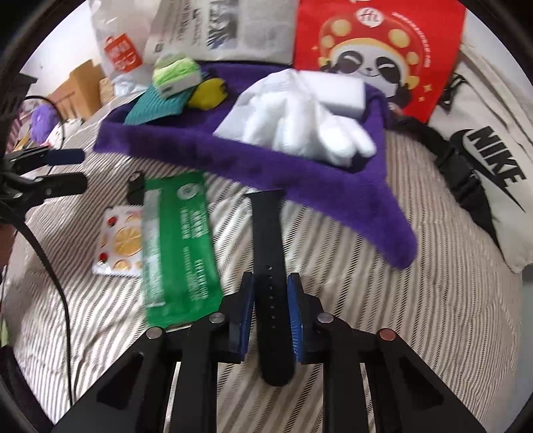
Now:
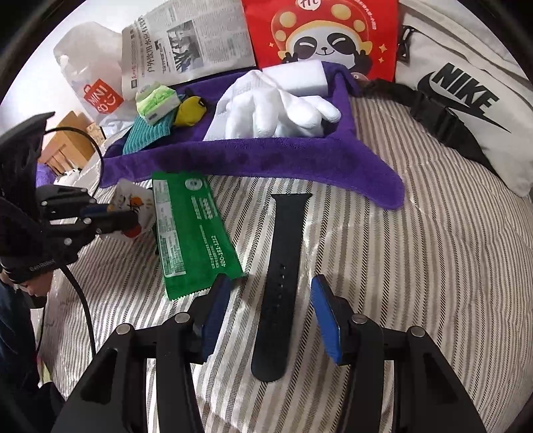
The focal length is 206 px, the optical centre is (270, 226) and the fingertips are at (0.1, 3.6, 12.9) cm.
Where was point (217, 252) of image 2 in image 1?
[198, 282]
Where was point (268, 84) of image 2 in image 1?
[301, 89]
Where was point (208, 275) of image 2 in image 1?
[186, 308]
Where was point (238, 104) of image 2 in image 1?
[266, 103]
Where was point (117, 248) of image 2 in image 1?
[93, 232]
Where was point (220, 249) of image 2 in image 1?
[204, 277]
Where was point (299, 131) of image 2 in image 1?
[326, 155]
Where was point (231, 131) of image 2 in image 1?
[251, 134]
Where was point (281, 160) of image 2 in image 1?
[298, 183]
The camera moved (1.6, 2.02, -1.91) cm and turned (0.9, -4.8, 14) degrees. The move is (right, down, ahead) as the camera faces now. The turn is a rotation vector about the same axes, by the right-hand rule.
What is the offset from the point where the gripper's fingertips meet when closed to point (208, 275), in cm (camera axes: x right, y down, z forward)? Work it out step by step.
In image 1: (186, 308)
Lens distortion: too large to triangulate
Depth: about 12.8 cm
Right of the camera: about -4.1 cm
Down from the camera: about 3.2 cm
From the fingertips = (right, down, depth) - fingertips = (-4.1, 3.2, 12.8) - (0.1, 3.6, 12.9) = (-4.2, -0.4, -0.1) cm
If I closed now, would that point be between the fingertips? maybe
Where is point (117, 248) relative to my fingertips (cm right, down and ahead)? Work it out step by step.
In image 1: (93, 232)
Lens distortion: too large to triangulate
Depth: about 17.4 cm
Right of the camera: about -16.4 cm
Down from the camera: about 2.3 cm
From the fingertips = (right, down, depth) - fingertips = (-16.4, 2.3, 17.4) - (0.1, 3.6, 12.9) = (-16.5, -1.3, 4.5) cm
If I closed now, would that point be between the fingertips? no
